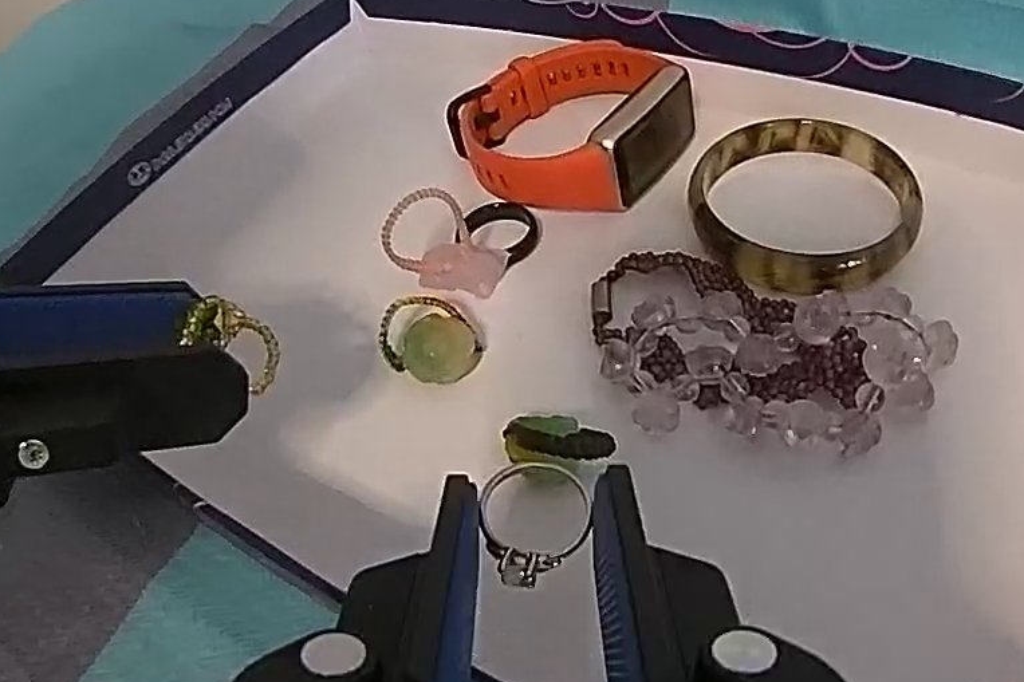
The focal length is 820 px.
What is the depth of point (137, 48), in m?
0.378
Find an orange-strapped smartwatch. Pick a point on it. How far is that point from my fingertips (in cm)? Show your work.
Where the fingertips would meet: at (537, 522), depth ≈ 12.9 cm
Orange-strapped smartwatch: at (640, 141), depth ≈ 20.8 cm
Forward = object depth - fingertip depth = 20.8 - 12.9 = 7.9 cm
Right of the fingertips ≈ 2.7 cm
Down from the fingertips ≈ -7.7 cm
Distance = √(forward² + right² + down²) = √(7.9² + 2.7² + (-7.7)²) = 11.4 cm
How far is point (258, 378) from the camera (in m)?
0.156
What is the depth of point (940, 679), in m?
0.122
